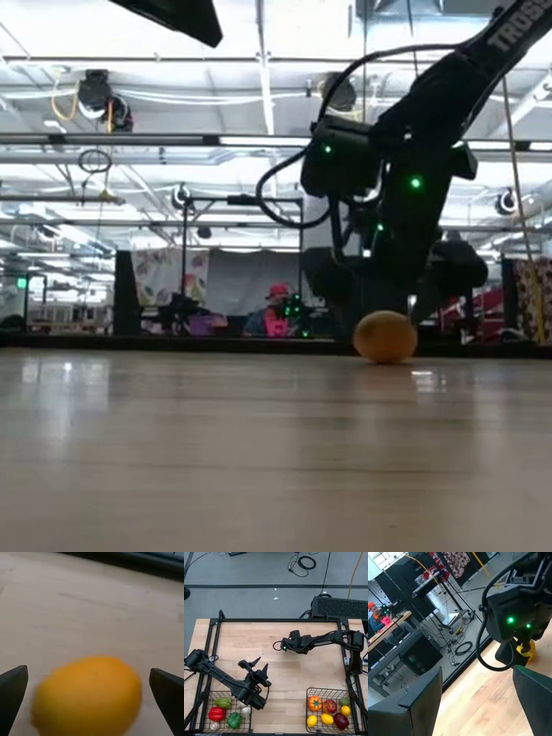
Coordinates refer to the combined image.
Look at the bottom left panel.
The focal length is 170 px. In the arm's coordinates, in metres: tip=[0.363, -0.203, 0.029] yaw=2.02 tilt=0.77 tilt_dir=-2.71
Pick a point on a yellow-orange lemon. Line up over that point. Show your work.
Yellow-orange lemon: at (87, 695)
Going straight down, the gripper lands at: (90, 674)
Error right in the picture ≈ -0.002 m
Error up in the picture ≈ -0.014 m
Picture right, in the arm's axes = (cos(yaw), sin(yaw)) = (cos(2.02), sin(2.02)) = (-0.434, 0.901)
Picture up, in the arm's axes = (-sin(yaw), cos(yaw)) = (-0.901, -0.434)
Move = error right * picture right + error up * picture up = -0.002 * (-0.434, 0.901) + (-0.014) * (-0.901, -0.434) = (0.013, 0.004) m
New position = tip + move = (0.363, -0.203) + (0.013, 0.004) = (0.376, -0.199) m
Distance to move = sqrt(0.013^2 + 0.004^2) = 0.014 m
Lined up before the move (within 0.02 m)? 0.014 < 0.02, so yes
